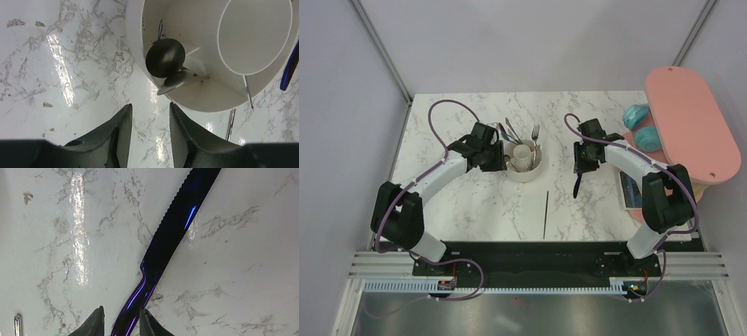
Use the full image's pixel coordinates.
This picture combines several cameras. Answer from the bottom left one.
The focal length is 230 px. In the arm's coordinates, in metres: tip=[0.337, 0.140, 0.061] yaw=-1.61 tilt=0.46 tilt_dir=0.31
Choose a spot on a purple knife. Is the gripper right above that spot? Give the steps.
Purple knife: at (173, 245)
Spot straight below the gripper: (131, 281)
Offset right in the image: about 0.032 m
Offset up in the image: about 0.033 m
Image right, in the arm's axes = (cos(yaw), sin(yaw)) = (cos(-1.61), sin(-1.61)) = (-0.039, -0.999)
Image up, in the arm's axes = (-sin(yaw), cos(yaw)) = (0.999, -0.039)
Move = offset right * image right + offset up * image up = 0.032 * (-0.039, -0.999) + 0.033 * (0.999, -0.039) = (0.032, -0.033) m
Goal = tip + move = (0.337, 0.140) + (0.032, -0.033) = (0.369, 0.107) m
Length of the move = sqrt(0.032^2 + (-0.033)^2) = 0.046 m
Lined up (within 0.02 m)? 0.046 >= 0.02, so no
